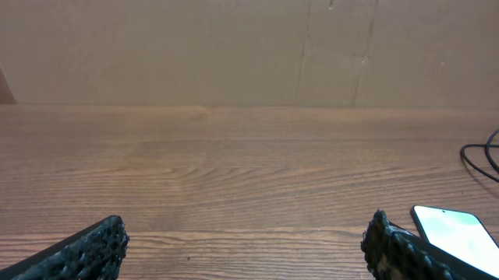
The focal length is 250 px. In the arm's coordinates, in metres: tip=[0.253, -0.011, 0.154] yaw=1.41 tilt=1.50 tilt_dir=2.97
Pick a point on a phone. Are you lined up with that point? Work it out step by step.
Phone: pixel (451, 229)
Spot straight below the gripper: below the image
Gap right in the image ≈ 0.251 m
Gap up in the image ≈ 0.142 m
Image right, in the arm's axes = (cos(yaw), sin(yaw)) = (cos(1.41), sin(1.41)) = (0.160, 0.987)
Image up, in the arm's axes = (-sin(yaw), cos(yaw)) = (-0.987, 0.160)
Move = gap right * image right + gap up * image up = 0.251 * (0.160, 0.987) + 0.142 * (-0.987, 0.160) = (-0.100, 0.270) m
Goal = tip + move = (0.253, -0.011) + (-0.100, 0.270) = (0.153, 0.259) m
Distance to move = sqrt((-0.100)^2 + 0.270^2) = 0.288 m
Lined up (within 0.02 m)? 0.288 >= 0.02, so no
